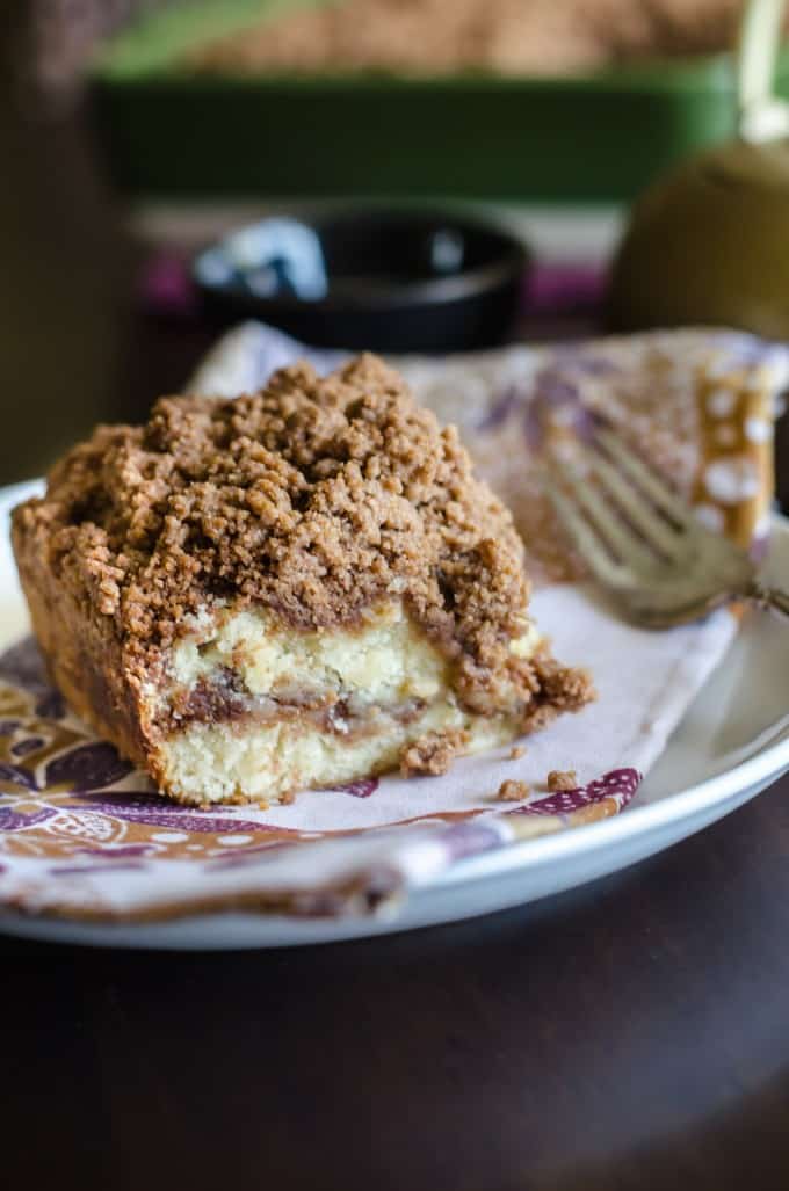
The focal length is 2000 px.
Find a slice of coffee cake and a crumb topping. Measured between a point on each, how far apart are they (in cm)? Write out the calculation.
Slice of coffee cake: pixel (286, 588), depth ≈ 30.4 cm
Crumb topping: pixel (290, 520), depth ≈ 30.6 cm
Offset across the image ≈ 1.1 cm
Depth offset = 30.6 - 30.4 = 0.2 cm
Distance = √(offset across the image² + depth offset²) = √(1.1² + 0.2²) = 1.1 cm
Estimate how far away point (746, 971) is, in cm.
27.4
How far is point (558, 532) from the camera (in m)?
0.371
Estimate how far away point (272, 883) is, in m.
0.249
